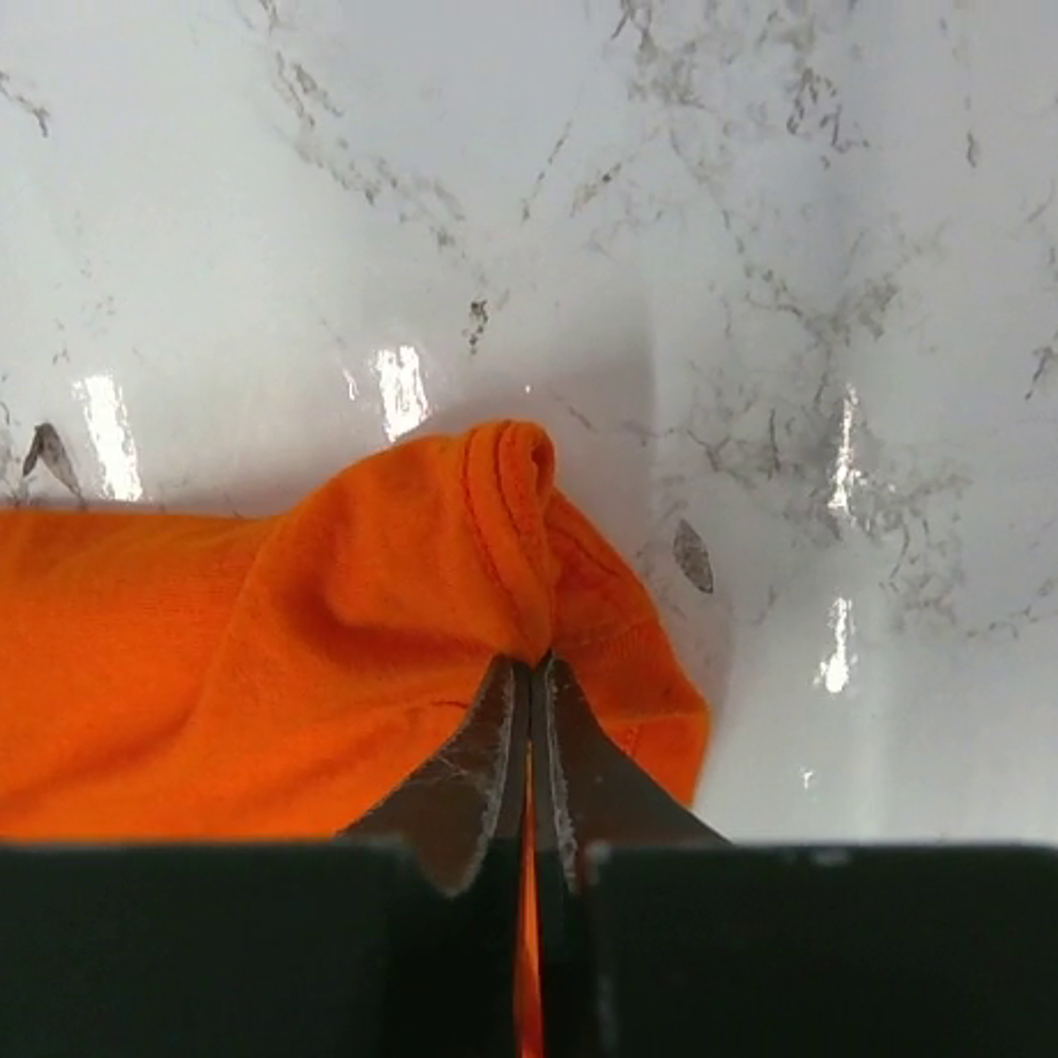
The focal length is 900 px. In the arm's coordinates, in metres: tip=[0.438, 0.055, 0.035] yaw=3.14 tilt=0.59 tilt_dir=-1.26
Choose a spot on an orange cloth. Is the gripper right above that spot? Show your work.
Orange cloth: at (33, 677)
Going straight down, the gripper lands at: (556, 629)
Offset right in the picture ≈ -0.108 m
Offset up in the picture ≈ -0.014 m
Picture right, in the arm's axes = (cos(yaw), sin(yaw)) = (cos(3.14), sin(3.14)) = (-1.000, 0.002)
Picture up, in the arm's axes = (-sin(yaw), cos(yaw)) = (-0.002, -1.000)
Move = offset right × picture right + offset up × picture up = -0.108 × (-1.000, 0.002) + (-0.014) × (-0.002, -1.000) = (0.108, 0.014) m
Goal = tip + move = (0.438, 0.055) + (0.108, 0.014) = (0.546, 0.069) m
Distance to move = √(0.108² + 0.014²) = 0.109 m
Lined up (within 0.02 m)? 0.109 ≥ 0.02, so no
